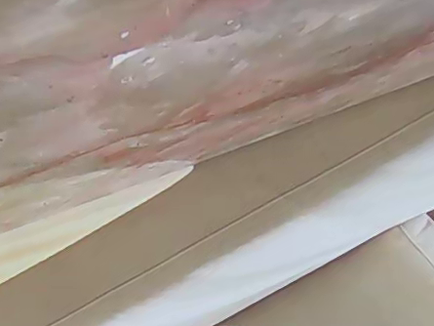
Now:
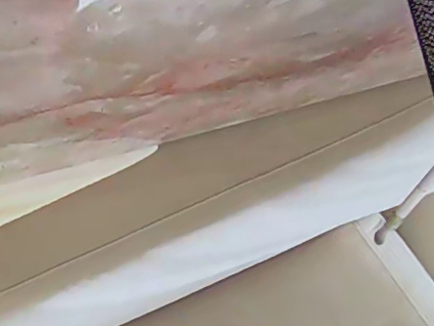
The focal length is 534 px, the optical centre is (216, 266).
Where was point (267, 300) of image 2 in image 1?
[317, 312]
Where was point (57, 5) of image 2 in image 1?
[90, 66]
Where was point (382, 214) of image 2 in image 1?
[429, 214]
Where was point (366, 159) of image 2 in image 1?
[407, 159]
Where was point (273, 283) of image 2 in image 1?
[320, 294]
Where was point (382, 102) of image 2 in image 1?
[420, 98]
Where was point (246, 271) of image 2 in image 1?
[292, 284]
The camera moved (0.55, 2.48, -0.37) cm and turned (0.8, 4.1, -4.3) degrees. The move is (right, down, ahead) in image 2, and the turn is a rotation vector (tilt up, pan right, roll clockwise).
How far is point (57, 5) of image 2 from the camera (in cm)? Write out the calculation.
Match in image 1: (90, 66)
Lens distortion: small
With the camera's turn undone = (90, 66) rotated by (-0.8, -4.1, 4.3) degrees = (65, 60)
Parallax in y = 60 - 5 = 55 px
Pixels from centre = 60 - 266 = -206 px
Depth = (focal length * move down - pixels from centre * move ahead) / parallax = (534 * 2.48 - (-206) * (-0.37)) / 55 = (1324.32 - 76.22) / 55 = 1248.1 / 55 = 22.7 cm
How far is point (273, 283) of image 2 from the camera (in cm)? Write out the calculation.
Match in image 1: (320, 294)
Lens distortion: small
With the camera's turn undone = (320, 294) rotated by (-0.8, -4.1, 4.3) degrees = (278, 307)
Parallax in y = 307 - 283 = 24 px
Pixels from centre = 307 - 266 = 41 px
Depth = (focal length * move down - pixels from centre * move ahead) / parallax = (534 * 2.48 - 41 * (-0.37)) / 24 = (1324.32 - (-15.17)) / 24 = 1339.49 / 24 = 55.8 cm
